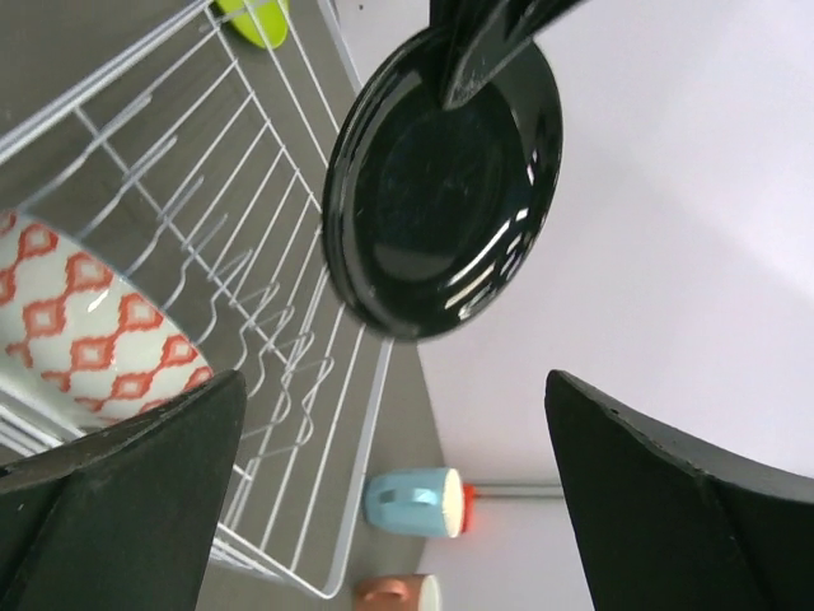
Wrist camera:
Operator: Would the patterned bowl at 78,325 remain out of reach after the fingertips travel 7.7 cm straight toward it?
Robot: Yes.
Operator: The rack at 173,155 is fixed. To meet it, should the patterned bowl at 78,325 go farther from the camera or closer to the camera? Reply with one of those two words.
Robot: Farther.
Operator: What lateral direction should the gripper take to retreat from the rack at 173,155?
Robot: Right.
Operator: To get the patterned bowl at 78,325 to the rack at 173,155, which way does it have to go in the frame: down or up?
Robot: Up.
